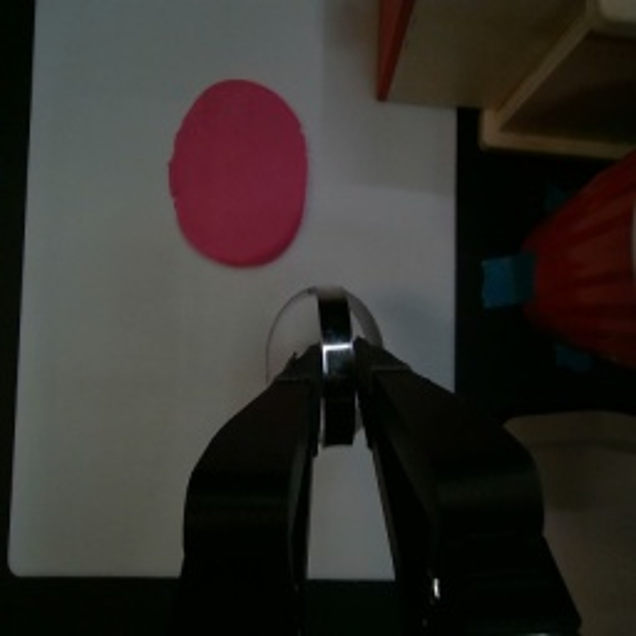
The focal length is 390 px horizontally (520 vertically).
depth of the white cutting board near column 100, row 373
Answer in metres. ~0.237 metres
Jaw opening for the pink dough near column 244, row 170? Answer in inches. ~3.3 inches
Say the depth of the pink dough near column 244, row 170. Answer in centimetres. ~24.0 centimetres
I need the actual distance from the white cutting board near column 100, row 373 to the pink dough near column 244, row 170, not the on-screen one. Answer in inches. ~5.1 inches
